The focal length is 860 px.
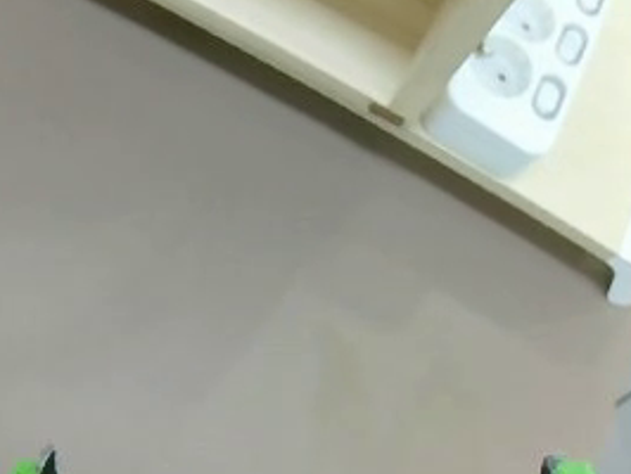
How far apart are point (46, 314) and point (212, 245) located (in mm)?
105

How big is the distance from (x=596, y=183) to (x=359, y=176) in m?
0.147

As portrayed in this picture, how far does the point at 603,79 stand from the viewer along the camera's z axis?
0.529 metres

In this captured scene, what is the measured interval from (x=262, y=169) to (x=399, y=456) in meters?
0.191

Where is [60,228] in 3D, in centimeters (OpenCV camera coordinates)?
(-14.8, -0.5, 48.4)

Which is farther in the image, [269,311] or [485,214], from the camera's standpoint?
[485,214]

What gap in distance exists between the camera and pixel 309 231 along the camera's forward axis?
1.698ft

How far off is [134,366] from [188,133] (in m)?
0.145

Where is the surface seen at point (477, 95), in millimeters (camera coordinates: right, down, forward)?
(89, -77, 459)

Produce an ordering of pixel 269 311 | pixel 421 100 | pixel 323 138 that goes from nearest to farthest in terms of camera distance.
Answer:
pixel 421 100 < pixel 269 311 < pixel 323 138

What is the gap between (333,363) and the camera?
49.8 centimetres

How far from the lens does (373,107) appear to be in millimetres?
481

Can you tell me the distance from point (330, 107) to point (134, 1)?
0.145 metres

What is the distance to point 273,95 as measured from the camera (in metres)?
0.536

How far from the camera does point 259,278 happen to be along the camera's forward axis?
502mm

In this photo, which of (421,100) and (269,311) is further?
(269,311)

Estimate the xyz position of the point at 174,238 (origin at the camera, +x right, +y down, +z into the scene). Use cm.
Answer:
(-8.2, 0.1, 49.8)

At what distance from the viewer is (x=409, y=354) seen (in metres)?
0.510

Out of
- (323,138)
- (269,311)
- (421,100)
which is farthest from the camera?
(323,138)

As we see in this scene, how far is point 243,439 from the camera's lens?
0.474 m

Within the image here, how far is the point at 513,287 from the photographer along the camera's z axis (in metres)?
0.537

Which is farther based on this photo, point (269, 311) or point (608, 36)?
point (608, 36)

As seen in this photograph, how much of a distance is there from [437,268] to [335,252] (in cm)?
6.5
